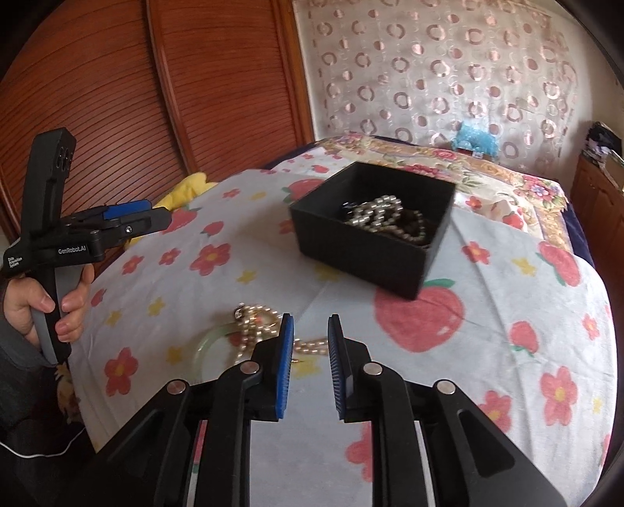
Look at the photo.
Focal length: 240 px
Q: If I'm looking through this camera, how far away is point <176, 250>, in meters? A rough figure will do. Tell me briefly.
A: Point <176, 250> appears at a camera distance of 0.30 meters.
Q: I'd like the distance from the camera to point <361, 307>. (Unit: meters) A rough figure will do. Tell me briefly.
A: In camera coordinates, point <361, 307> has a depth of 0.19 meters.
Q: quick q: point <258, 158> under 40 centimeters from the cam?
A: no
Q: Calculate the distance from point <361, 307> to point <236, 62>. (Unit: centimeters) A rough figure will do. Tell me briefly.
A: The distance from point <361, 307> to point <236, 62> is 113 centimeters.
